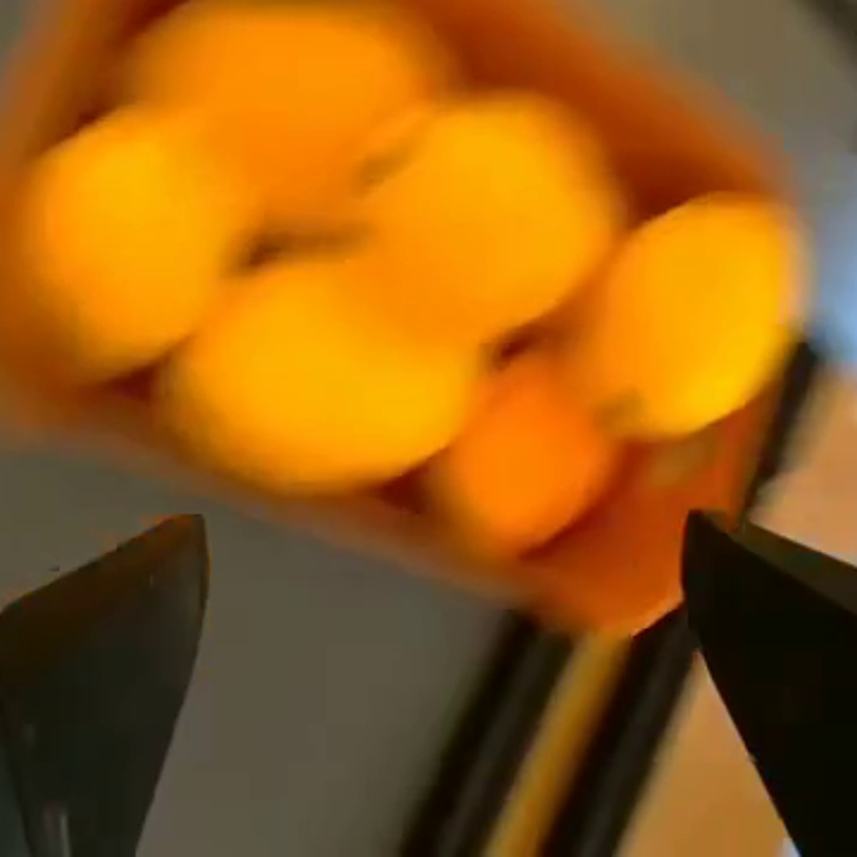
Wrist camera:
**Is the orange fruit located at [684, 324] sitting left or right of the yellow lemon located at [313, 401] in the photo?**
right

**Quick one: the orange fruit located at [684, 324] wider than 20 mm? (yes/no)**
yes

